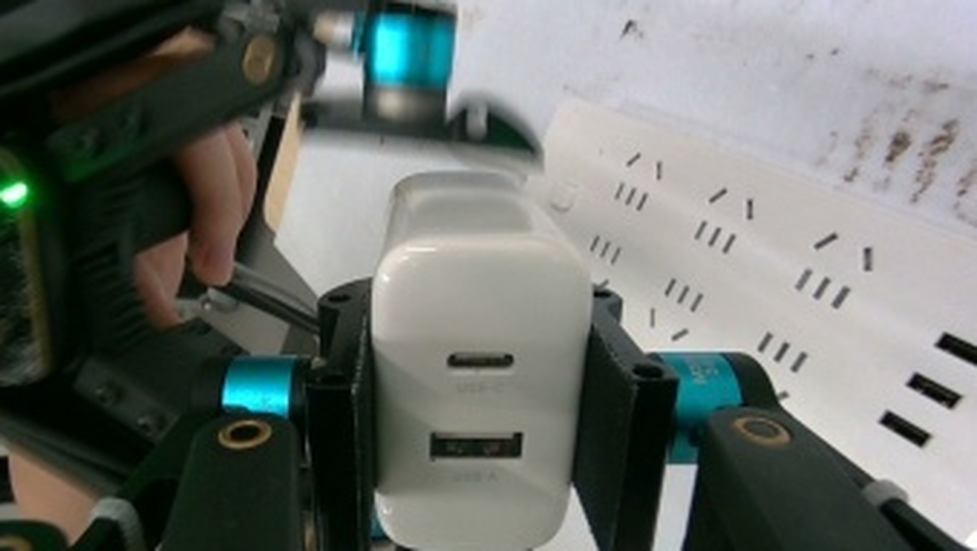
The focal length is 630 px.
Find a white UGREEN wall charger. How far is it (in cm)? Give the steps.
Position in the image: (482, 281)
Edges: (376, 363), (580, 363)
Size in the image = 580 - 376 = 204 px
Physical size: about 3.0 cm
Depth = focal length * physical size / size in the image = 630 * 3.0 / 204 = 9.3 cm
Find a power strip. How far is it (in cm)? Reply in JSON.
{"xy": [759, 263], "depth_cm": 22.6}
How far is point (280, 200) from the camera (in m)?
0.599
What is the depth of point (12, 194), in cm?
12.3
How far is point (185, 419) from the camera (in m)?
0.083
